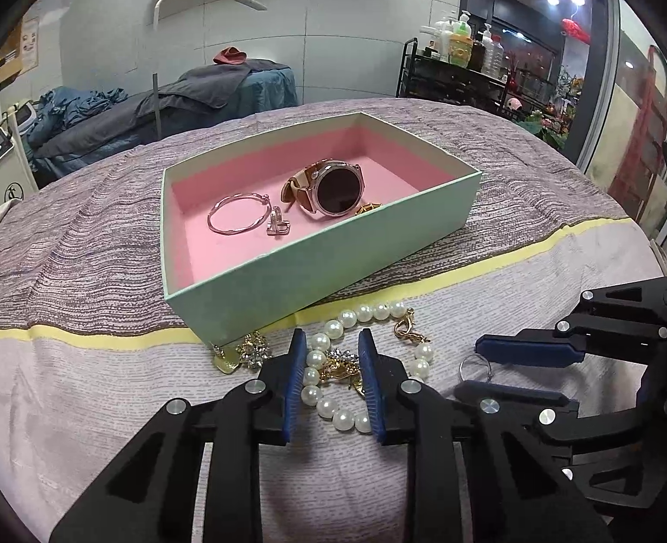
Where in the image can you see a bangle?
(239, 214)

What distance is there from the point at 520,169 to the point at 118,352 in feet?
1.451

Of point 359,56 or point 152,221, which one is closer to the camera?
point 152,221

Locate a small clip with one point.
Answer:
[279, 223]

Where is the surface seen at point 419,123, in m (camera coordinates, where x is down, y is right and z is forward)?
(-0.214, 0.125, 0.325)

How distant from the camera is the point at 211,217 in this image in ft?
0.664

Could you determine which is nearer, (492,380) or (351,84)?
(492,380)

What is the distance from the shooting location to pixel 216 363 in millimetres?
122

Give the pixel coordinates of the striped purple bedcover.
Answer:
(95, 248)

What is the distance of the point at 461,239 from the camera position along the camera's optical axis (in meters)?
0.178

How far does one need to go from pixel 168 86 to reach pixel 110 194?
2.252 ft

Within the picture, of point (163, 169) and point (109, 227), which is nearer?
point (109, 227)

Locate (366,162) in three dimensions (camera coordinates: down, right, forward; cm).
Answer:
(-11.1, 3.4, 25.2)

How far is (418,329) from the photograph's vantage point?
134 mm

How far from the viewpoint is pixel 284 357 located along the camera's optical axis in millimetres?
98

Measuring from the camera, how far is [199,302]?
0.335ft

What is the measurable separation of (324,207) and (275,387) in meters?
0.135

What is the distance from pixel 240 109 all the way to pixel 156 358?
2.739ft

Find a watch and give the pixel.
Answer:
(336,190)

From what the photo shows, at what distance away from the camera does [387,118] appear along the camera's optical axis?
336 millimetres

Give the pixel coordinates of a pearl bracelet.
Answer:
(331, 410)

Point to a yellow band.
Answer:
[461, 274]

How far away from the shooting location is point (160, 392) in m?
0.106
